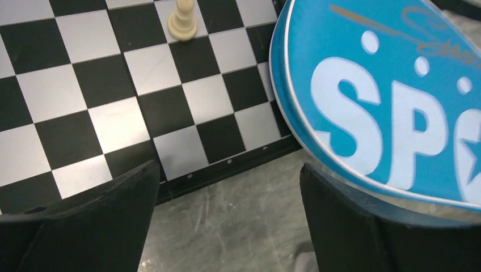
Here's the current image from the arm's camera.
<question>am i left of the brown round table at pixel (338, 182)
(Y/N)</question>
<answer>No brown round table in view, so I can't say.</answer>
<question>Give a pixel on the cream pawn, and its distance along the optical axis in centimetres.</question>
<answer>(182, 20), 18 centimeters</answer>
